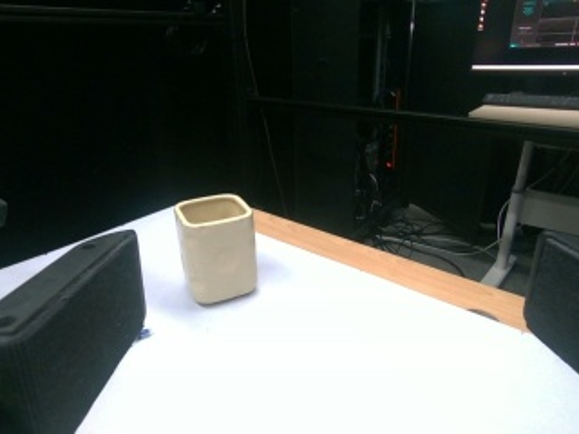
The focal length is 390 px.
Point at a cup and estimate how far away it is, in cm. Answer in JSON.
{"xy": [216, 246], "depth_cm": 43.4}
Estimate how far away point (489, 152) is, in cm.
176.3
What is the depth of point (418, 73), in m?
2.06
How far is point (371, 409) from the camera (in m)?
0.33
